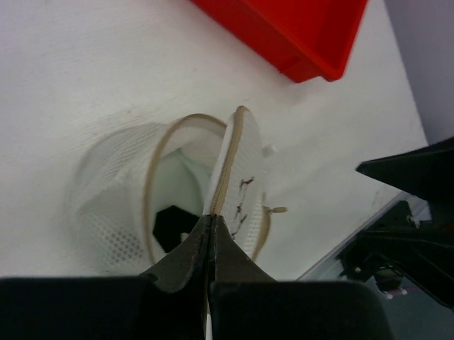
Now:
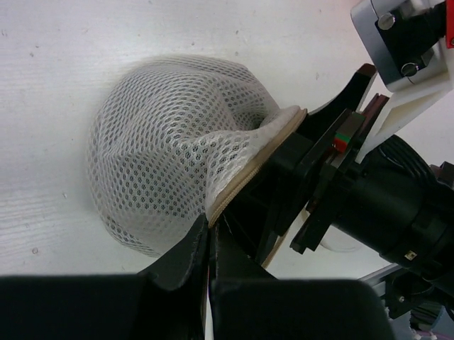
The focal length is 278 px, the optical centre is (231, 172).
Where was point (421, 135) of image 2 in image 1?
[325, 127]
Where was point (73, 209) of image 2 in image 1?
hidden
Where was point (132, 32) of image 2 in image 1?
[42, 144]
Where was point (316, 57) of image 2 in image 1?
[203, 103]
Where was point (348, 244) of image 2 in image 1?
[291, 238]
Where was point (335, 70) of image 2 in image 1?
[225, 106]
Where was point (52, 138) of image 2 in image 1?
[2, 245]
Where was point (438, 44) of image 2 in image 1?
moved
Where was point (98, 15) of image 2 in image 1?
[11, 142]
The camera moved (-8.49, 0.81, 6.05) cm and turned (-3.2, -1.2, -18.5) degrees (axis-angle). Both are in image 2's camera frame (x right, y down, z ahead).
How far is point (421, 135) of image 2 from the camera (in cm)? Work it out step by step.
Same point in image 1: (325, 127)
Lens distortion: small
Corrected for the turn = (325, 127) rotated by (3.2, 1.2, 18.5) degrees = (344, 145)
Disparity in x = 344 − 421 = -77 px
Pixels from centre = 344 − 231 = 113 px
Depth = (focal length × move right − pixels from centre × move ahead) ÷ disparity = (278 × (-8.49) − 113 × 6.05) ÷ (-77) = (-2360.22 − 683.65) ÷ (-77) = -3043.87 ÷ (-77) = 39.5 cm
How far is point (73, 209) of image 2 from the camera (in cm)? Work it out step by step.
Same point in image 1: hidden, so can't triangulate
Depth ≈ 21.4 cm
